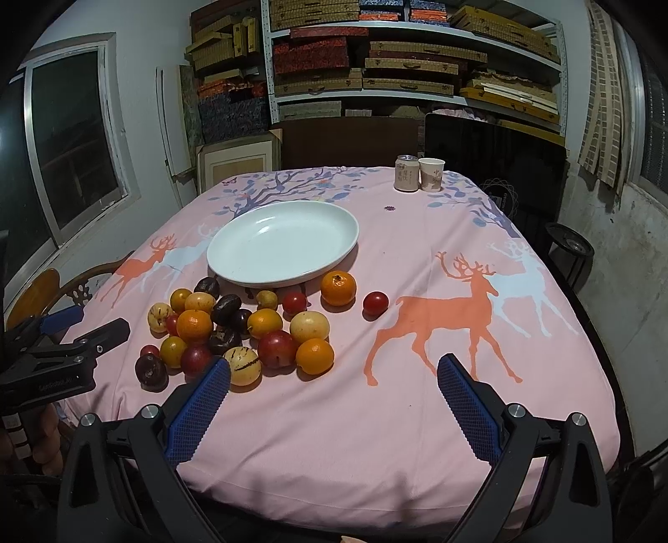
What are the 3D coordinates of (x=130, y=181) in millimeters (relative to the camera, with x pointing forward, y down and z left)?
(1081, -617, 1226)

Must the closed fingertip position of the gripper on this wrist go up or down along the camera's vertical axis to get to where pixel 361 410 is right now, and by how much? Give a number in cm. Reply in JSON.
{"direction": "down", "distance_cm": 7.8}

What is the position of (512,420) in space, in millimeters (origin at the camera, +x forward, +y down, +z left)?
(58, 42, -55)

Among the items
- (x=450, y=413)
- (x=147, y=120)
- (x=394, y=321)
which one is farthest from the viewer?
(x=147, y=120)

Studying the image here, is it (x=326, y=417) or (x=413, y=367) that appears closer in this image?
(x=326, y=417)

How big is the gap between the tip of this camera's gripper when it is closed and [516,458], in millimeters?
98

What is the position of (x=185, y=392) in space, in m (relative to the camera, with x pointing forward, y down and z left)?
(0.076, 0.039, 0.054)

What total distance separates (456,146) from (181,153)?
5.818 ft

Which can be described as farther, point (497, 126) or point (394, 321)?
point (497, 126)

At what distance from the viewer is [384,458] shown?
0.174 m

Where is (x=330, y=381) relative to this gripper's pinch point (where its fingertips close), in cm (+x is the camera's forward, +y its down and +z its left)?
(10.9, 5.8, 0.7)

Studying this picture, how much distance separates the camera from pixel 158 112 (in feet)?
3.472

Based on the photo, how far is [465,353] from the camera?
252 mm

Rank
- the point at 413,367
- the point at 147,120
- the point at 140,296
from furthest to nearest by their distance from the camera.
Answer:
the point at 147,120 → the point at 140,296 → the point at 413,367

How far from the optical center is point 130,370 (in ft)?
0.767

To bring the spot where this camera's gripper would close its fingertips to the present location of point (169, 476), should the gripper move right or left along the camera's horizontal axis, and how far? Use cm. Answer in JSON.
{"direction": "left", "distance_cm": 4.1}

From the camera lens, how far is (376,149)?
53.68 inches

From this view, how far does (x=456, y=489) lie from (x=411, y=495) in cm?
3.8

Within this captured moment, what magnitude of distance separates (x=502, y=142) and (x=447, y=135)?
351 millimetres

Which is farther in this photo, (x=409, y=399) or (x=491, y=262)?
(x=491, y=262)

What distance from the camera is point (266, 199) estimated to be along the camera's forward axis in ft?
2.053

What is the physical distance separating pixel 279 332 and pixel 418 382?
0.488 feet

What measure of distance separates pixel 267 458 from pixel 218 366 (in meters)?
0.137

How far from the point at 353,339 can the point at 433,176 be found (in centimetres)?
52.4

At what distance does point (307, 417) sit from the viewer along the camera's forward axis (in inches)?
8.28

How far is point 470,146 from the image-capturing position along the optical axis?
1.154 metres

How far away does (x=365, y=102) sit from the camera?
4.172 ft
